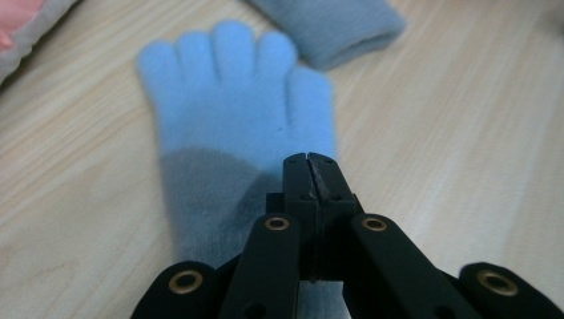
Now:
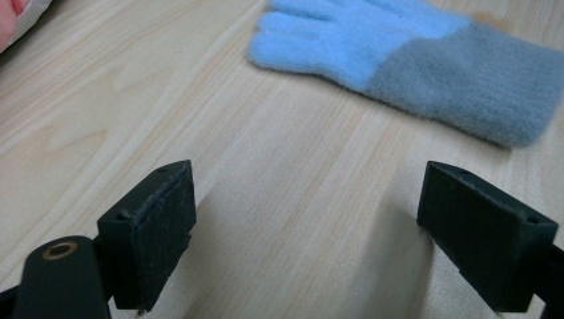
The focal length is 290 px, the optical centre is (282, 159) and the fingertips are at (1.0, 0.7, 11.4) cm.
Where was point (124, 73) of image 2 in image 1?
[106, 175]
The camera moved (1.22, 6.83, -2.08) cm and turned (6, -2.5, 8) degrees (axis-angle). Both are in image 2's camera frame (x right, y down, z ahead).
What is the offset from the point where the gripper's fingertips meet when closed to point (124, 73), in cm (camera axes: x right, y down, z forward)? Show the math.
Same point in image 1: (106, 175)
Lens distortion: small
Without the rotation = (106, 175) rotated by (-6, 2.5, -8) degrees = (126, 228)
Disparity in y = 228 - 73 = 155 px
Pixels from centre = 228 - 159 = 69 px
Depth = (focal length * move down - pixels from centre * move ahead) / disparity = (290 * 6.83 - 69 * (-2.08)) / 155 = (1980.7 - (-143.52)) / 155 = 2124.22 / 155 = 13.7 cm
Right of the camera = (x - centre x) * depth / focal length = (124 - 282) * 13.7 / 290 = -7.5 cm
Down from the camera = (y - centre y) * depth / focal length = (73 - 159) * 13.7 / 290 = -4.1 cm
Offset = (right, down, depth) - fingertips = (-7.5, -4.1, 13.7) - (1.0, 0.7, 11.4) = (-8.5, -4.8, 2.3) cm
Is that point where the fingertips would close? no
